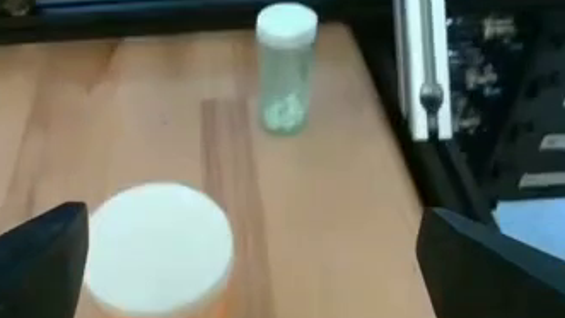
Determine the left-right offset of the small teal bottle @ (284,67) from the fingertips. In meters, please.
right 0.026 m

After a 0.4 m push forward along its pointing axis, is the end effector still shy of the small teal bottle @ (284,67)?
no

